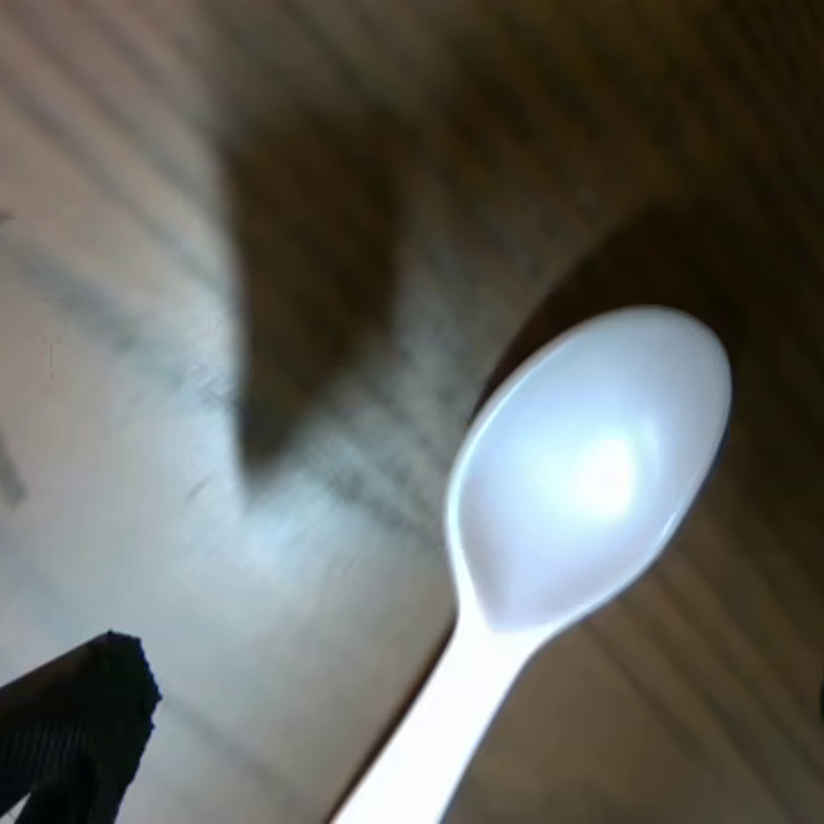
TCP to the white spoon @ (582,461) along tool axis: 20 mm
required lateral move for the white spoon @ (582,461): right
